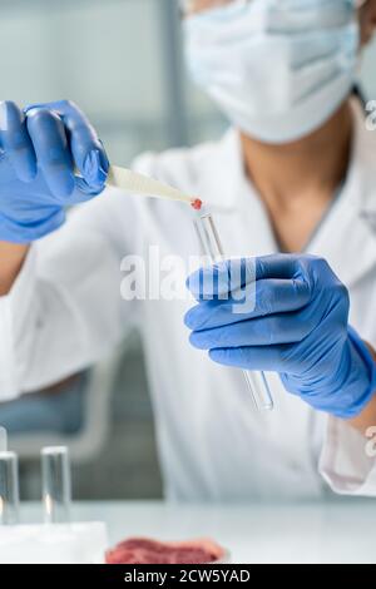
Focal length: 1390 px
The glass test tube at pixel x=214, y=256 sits 97 cm from the camera.
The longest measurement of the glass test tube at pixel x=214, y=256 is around 14 cm.
